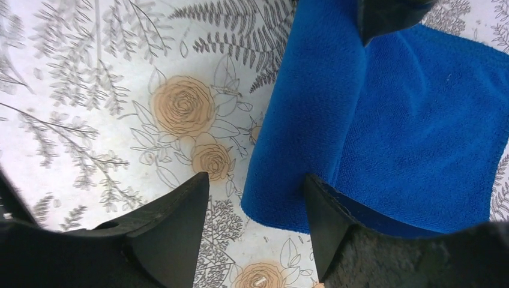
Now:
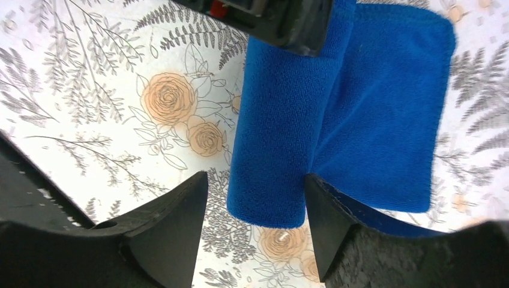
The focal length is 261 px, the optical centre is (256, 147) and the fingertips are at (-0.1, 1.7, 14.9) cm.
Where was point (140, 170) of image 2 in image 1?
[123, 177]
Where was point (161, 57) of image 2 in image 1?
[189, 58]
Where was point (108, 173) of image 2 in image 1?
[80, 171]
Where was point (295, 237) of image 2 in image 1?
[272, 284]
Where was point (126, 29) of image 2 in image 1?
[160, 13]
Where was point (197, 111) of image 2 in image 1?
[211, 129]
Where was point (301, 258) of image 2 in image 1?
out of view
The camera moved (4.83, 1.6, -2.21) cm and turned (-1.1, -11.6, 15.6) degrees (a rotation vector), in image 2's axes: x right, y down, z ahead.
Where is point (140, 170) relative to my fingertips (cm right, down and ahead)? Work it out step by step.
Same point in image 1: (123, 177)
Lens distortion: small
Corrected for the turn = (123, 177) rotated by (1.1, 11.6, -15.6) degrees = (195, 195)
Parallax in x = 195 - 140 = 55 px
Pixels from centre = 195 - 256 = -61 px
Depth = (focal length * move right - pixels from centre * move ahead) / parallax = (261 * 4.83 - (-61) * (-2.21)) / 55 = (1260.63 - 134.81) / 55 = 1125.82 / 55 = 20.5 cm
Right of the camera = (x - centre x) * depth / focal length = (140 - 256) * 20.5 / 261 = -9.1 cm
Down from the camera = (y - centre y) * depth / focal length = (170 - 147) * 20.5 / 261 = 1.8 cm
From the fingertips = (right, down, depth) - fingertips = (-9.1, 1.8, 20.5) - (-0.1, 1.7, 14.9) = (-9.0, 0.1, 5.6) cm
Would closing now pinch that exact spot? no
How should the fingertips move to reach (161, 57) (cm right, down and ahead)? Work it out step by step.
Same point in image 1: (189, 58)
Lens distortion: small
Corrected for the turn = (189, 58) rotated by (1.1, 11.6, -15.6) degrees = (221, 70)
Parallax in x = 221 - 161 = 60 px
Pixels from centre = 221 - 256 = -35 px
Depth = (focal length * move right - pixels from centre * move ahead) / parallax = (261 * 4.83 - (-35) * (-2.21)) / 60 = (1260.63 - 77.35) / 60 = 1183.28 / 60 = 19.7 cm
Right of the camera = (x - centre x) * depth / focal length = (161 - 256) * 19.7 / 261 = -7.2 cm
Down from the camera = (y - centre y) * depth / focal length = (57 - 147) * 19.7 / 261 = -6.8 cm
From the fingertips = (right, down, depth) - fingertips = (-7.2, -6.8, 19.7) - (-0.1, 1.7, 14.9) = (-7.1, -8.5, 4.8) cm
Would closing now pinch that exact spot? no
